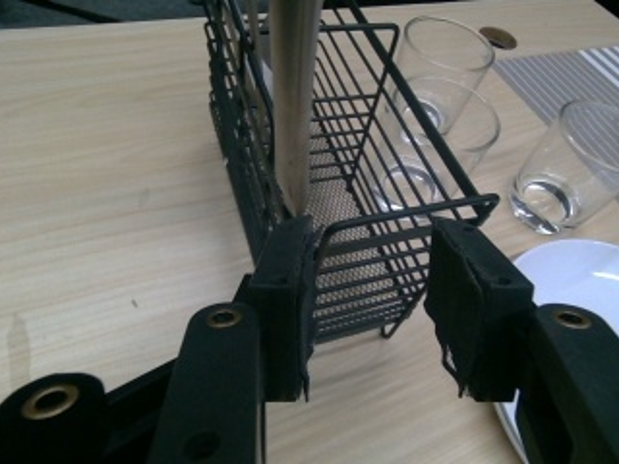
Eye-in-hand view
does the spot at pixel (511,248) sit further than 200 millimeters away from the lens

Yep.

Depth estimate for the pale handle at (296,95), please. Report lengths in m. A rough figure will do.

Approximately 0.09 meters.

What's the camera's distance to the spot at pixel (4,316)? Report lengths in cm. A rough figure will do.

About 25 centimeters.

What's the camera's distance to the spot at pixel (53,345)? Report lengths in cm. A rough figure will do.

Looks like 24 centimeters.

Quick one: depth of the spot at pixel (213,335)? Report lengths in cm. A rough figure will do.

Maybe 7 centimeters.

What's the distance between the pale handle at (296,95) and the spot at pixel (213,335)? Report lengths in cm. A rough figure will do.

~5 centimeters

